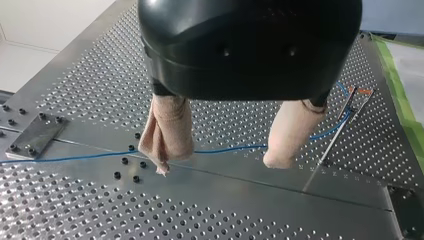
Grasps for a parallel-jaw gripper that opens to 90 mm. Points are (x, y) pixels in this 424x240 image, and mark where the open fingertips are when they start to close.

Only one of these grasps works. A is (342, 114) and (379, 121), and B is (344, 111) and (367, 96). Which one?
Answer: B

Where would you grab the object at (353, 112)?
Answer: [[334, 101], [374, 106]]

